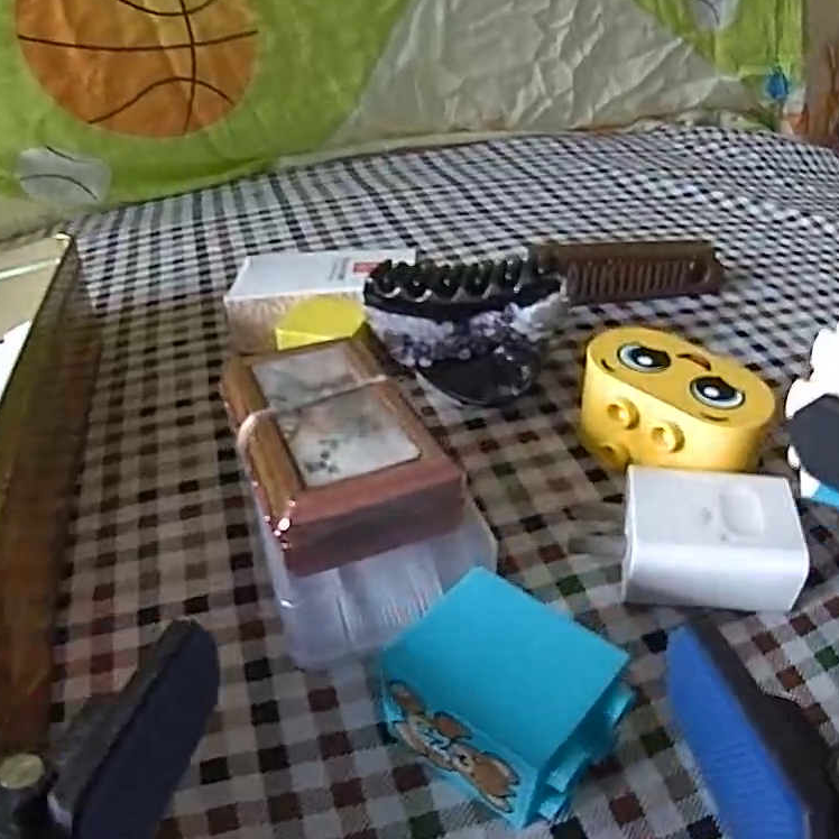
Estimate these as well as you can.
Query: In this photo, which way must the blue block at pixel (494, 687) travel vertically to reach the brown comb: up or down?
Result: up
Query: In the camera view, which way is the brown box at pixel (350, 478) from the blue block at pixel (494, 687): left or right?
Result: left
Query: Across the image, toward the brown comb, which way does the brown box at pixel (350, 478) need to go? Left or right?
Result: right
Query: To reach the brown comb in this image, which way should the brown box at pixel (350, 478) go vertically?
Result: up
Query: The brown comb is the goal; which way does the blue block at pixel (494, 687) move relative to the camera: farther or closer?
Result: farther
